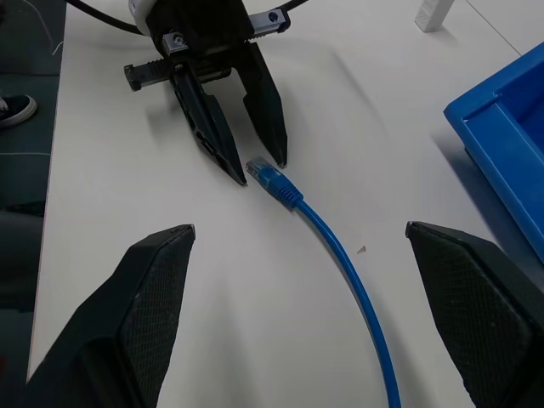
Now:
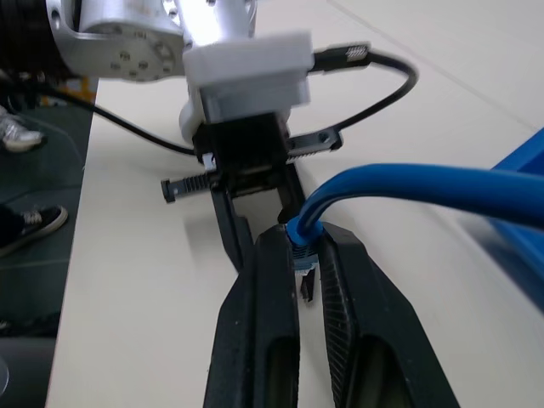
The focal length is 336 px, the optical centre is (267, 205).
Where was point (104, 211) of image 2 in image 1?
[117, 88]
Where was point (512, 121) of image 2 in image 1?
[502, 60]
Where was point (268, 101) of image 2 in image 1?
out of view
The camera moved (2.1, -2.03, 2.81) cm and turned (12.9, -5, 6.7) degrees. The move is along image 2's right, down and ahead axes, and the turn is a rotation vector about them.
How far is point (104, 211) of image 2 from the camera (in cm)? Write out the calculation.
In image 1: (117, 88)
Lens distortion: small
Corrected for the turn = (117, 88) rotated by (-12.9, 5, -6.7) degrees = (149, 185)
Parallax in x = 149 - 104 = 45 px
Pixels from centre = 149 - 267 = -118 px
Depth = (focal length * move right - pixels from centre * move ahead) / parallax = (336 * 2.1 - (-118) * 2.81) / 45 = (705.6 - (-331.58)) / 45 = 1037.18 / 45 = 23.0 cm
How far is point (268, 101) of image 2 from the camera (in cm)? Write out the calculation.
In image 1: out of view, so can't triangulate
Depth by eye ~ 12.6 cm
